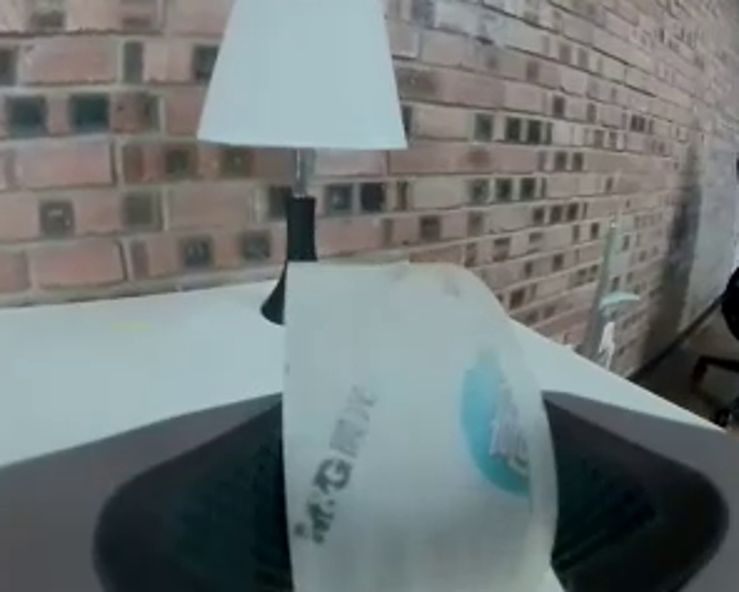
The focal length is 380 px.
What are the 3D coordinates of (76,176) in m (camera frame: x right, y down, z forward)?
(-0.340, -0.120, 0.363)

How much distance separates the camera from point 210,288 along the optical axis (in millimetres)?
486

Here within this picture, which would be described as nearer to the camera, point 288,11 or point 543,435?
point 543,435

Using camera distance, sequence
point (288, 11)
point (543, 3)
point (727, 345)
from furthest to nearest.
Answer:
point (727, 345) > point (543, 3) > point (288, 11)

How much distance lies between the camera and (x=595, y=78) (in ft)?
2.193

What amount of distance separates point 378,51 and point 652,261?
1279 mm

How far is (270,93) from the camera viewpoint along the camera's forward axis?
25.9 centimetres

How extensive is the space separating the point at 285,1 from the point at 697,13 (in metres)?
1.614

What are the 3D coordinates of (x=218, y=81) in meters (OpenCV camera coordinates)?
(-0.133, -0.176, 0.276)

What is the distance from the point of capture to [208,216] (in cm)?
45.0

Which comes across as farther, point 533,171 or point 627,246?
point 627,246

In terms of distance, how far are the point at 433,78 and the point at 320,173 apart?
0.234m

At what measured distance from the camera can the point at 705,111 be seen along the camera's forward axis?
103.9 cm

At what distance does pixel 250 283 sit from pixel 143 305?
5.38 inches

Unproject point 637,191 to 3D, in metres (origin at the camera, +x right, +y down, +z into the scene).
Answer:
(0.786, -0.277, 0.910)

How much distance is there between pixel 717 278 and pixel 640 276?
1297 millimetres

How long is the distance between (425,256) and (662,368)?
144.7cm

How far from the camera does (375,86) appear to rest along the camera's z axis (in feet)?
0.945

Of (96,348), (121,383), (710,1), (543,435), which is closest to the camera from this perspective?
(543,435)

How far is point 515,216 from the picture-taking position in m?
0.692

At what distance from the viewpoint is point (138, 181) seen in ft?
1.302

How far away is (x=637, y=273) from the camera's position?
1.065 metres
